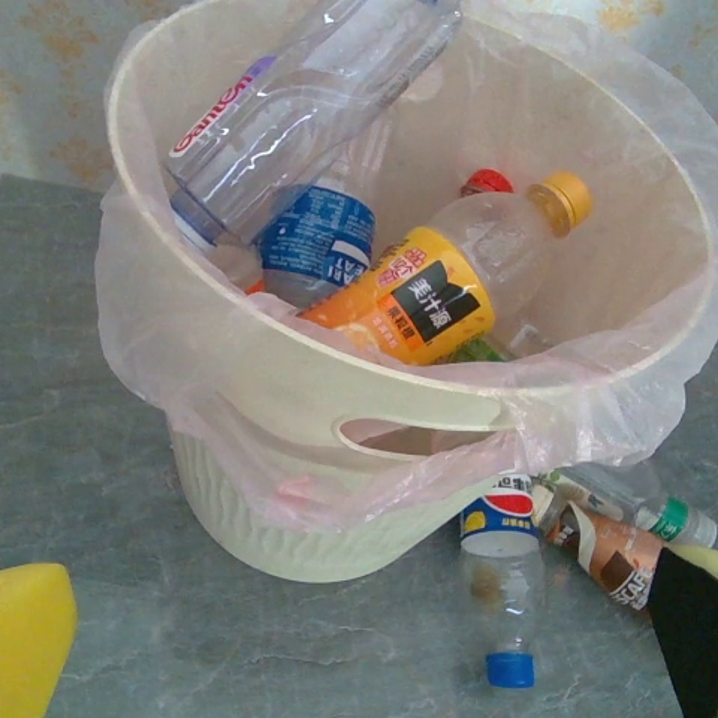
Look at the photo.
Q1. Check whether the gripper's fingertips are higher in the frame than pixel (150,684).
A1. Yes.

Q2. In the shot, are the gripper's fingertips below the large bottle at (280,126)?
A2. Yes.

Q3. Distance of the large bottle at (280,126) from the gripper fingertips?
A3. Approximately 24.2 cm.

